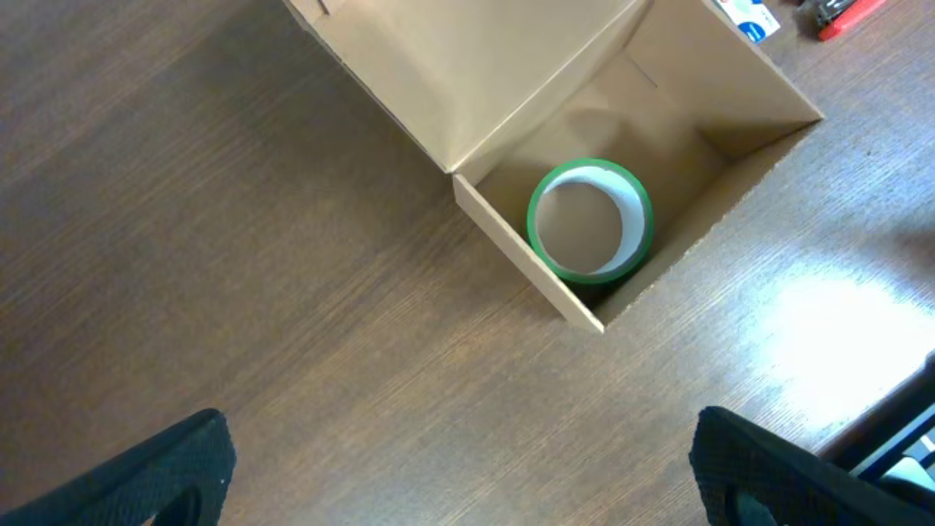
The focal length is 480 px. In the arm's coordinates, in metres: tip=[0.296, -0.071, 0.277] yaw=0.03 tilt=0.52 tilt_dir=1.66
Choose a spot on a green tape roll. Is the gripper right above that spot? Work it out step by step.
Green tape roll: at (605, 176)
Spot straight below the gripper: (480, 328)
Error right in the picture ≈ 0.093 m
Error up in the picture ≈ 0.115 m
Picture right, in the arm's axes = (cos(yaw), sin(yaw)) = (cos(0.03), sin(0.03)) = (1.000, 0.030)
Picture up, in the arm's axes = (-sin(yaw), cos(yaw)) = (-0.030, 1.000)
Move = error right × picture right + error up × picture up = 0.093 × (1.000, 0.030) + 0.115 × (-0.030, 1.000) = (0.090, 0.118) m
Goal = tip + move = (0.296, -0.071) + (0.090, 0.118) = (0.386, 0.047) m
Distance to move = √(0.090² + 0.118²) = 0.148 m
Lined up (within 0.02 m)? 0.148 ≥ 0.02, so no
